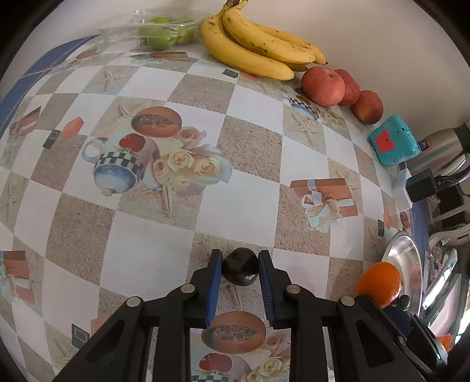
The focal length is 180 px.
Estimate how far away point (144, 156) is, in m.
0.14
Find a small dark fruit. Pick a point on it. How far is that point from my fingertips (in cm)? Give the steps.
Where the fingertips would meet: at (237, 253), depth ≈ 13.1 cm
Small dark fruit: at (240, 269), depth ≈ 11.2 cm
Forward = object depth - fingertip depth = 11.2 - 13.1 = -1.9 cm
Right of the fingertips ≈ 0.2 cm
Down from the fingertips ≈ 0.6 cm
Total distance = √(forward² + right² + down²) = √((-1.9)² + 0.2² + 0.6²) = 2.0 cm
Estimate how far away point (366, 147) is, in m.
0.26
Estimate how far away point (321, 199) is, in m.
0.18
